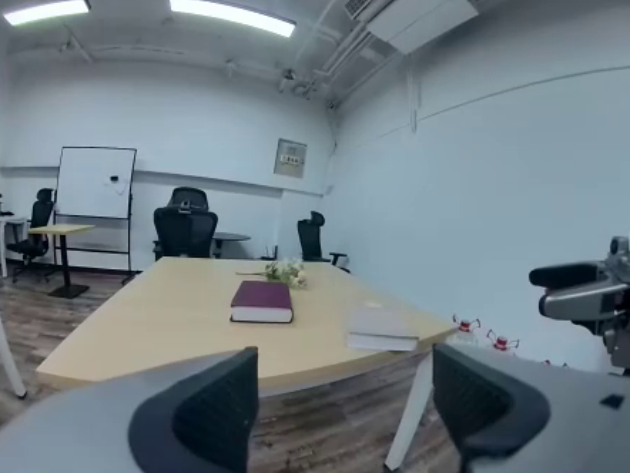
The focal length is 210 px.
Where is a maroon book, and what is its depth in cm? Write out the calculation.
Position in the image: (261, 302)
Edges: (231, 302), (291, 302)
Span in pixels = 291 − 231 = 60 px
True span ≈ 15.7 cm
Distance from the camera = focal length × true span ÷ span in pixels = 210 × 15.7 ÷ 60 = 55.0 cm
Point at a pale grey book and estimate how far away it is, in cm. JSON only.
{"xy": [381, 329], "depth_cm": 47.7}
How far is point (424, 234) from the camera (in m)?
1.79
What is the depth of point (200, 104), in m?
2.34
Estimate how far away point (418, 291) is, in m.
1.79
